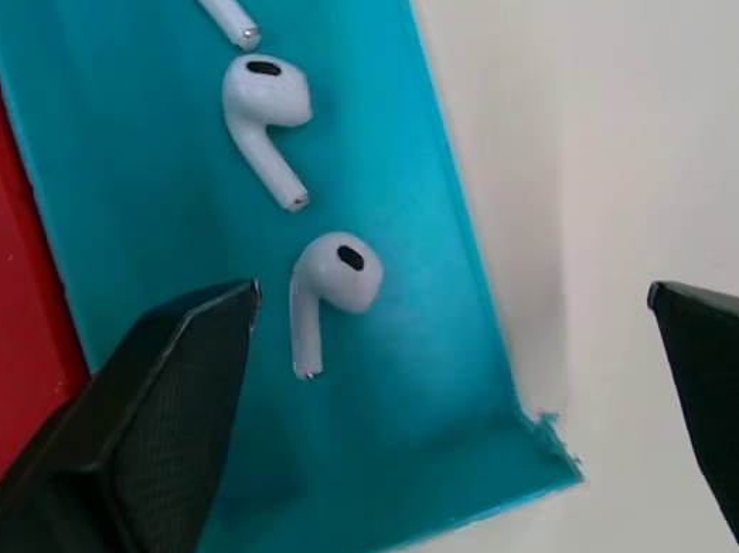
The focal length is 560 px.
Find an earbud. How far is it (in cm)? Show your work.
Pixel: (265, 91)
Edges: (266, 57), (266, 185)
Apparent span = 185 - 57 = 128 px
Physical span: about 3.1 cm
Distance = focal length * physical span / apparent span = 560 * 3.1 / 128 = 13.6 cm
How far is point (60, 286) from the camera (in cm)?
11.3
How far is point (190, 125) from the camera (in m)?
0.14
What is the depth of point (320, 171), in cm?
14.0
